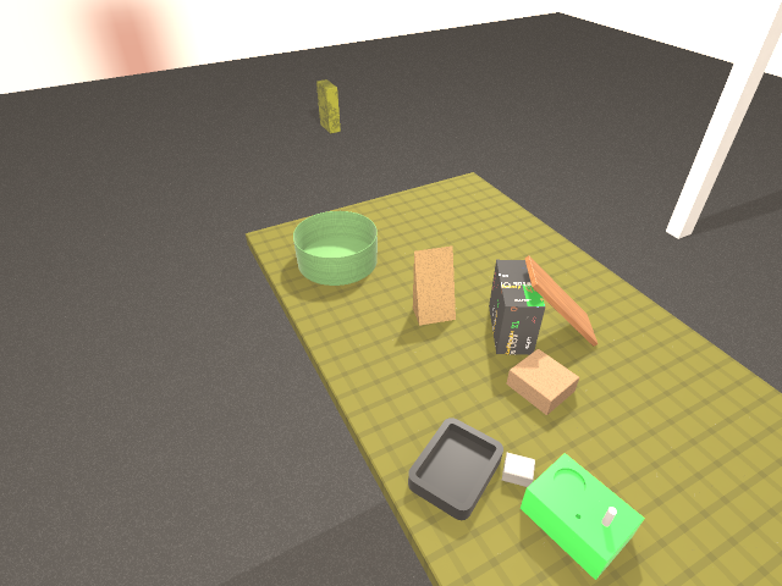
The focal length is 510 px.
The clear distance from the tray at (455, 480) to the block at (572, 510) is 1.6 in.
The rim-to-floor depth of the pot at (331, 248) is 2.2 in.
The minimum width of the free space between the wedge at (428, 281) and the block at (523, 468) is 9.7 in.
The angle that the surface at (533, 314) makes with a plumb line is 0°.
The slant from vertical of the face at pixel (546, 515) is 1°.
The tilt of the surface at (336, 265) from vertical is 1°.
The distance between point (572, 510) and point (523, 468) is 2.9 in.
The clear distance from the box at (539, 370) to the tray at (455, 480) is 3.5 in.
